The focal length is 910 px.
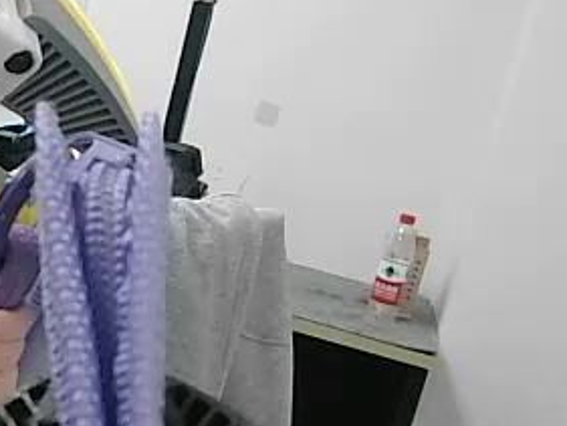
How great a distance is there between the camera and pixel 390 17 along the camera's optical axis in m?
1.887

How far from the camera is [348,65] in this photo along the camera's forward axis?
1.908m

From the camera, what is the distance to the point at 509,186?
5.578 ft

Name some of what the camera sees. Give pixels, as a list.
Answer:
- purple mesh pouch (103, 364)

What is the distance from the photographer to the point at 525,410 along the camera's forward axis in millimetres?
1560

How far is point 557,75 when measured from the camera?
167.3 cm

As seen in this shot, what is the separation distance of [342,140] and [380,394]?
0.526 metres

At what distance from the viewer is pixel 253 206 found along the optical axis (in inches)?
32.53

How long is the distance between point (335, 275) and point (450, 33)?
537 millimetres

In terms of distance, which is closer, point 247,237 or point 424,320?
point 247,237

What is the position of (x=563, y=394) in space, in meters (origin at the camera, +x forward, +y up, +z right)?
(1.507, -0.288, 0.439)

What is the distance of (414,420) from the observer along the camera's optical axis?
5.601 feet

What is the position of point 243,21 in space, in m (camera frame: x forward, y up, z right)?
(1.947, 0.408, -0.086)

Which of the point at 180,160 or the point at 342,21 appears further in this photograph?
the point at 342,21

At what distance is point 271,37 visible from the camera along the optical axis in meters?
1.935

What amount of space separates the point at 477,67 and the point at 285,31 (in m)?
0.391

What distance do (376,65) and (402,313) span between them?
1.706 ft
